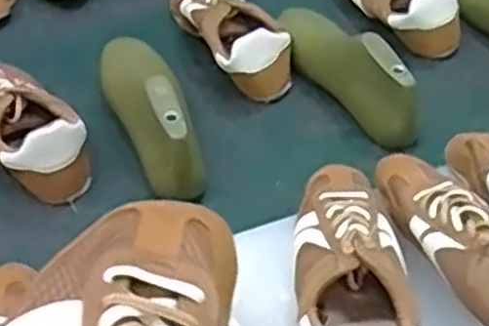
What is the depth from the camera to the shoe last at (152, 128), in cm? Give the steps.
Opposite edges: (115, 37), (197, 199)
Real size across the view ≈ 20.4 cm
Size in the image = √((197 - 115)² + (199 - 37)²) = 182 px
Focal length ≈ 760 px
Distance = focal length · real size / size in the image = 760 · 20.4 / 182 = 85.2 cm
